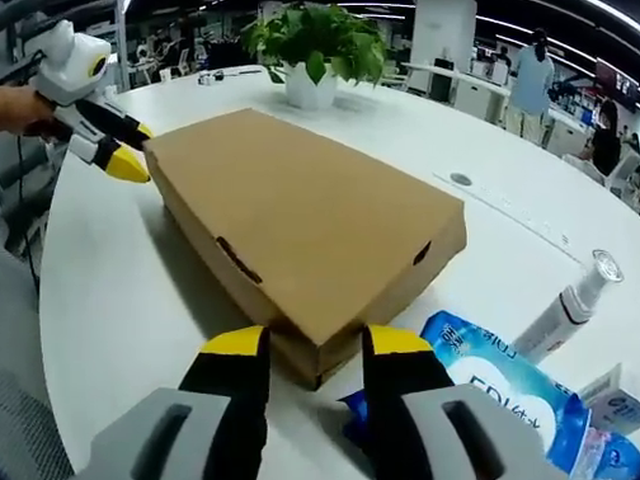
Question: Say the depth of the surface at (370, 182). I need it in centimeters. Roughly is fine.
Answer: ~18 centimetres

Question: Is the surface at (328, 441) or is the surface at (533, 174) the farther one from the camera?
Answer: the surface at (533, 174)

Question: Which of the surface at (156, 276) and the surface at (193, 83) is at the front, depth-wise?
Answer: the surface at (156, 276)

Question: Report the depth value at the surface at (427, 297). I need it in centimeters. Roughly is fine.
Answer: ~23 centimetres

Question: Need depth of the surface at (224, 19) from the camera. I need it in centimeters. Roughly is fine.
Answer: ~437 centimetres

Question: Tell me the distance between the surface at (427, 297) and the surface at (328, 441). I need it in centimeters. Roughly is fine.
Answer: ~15 centimetres

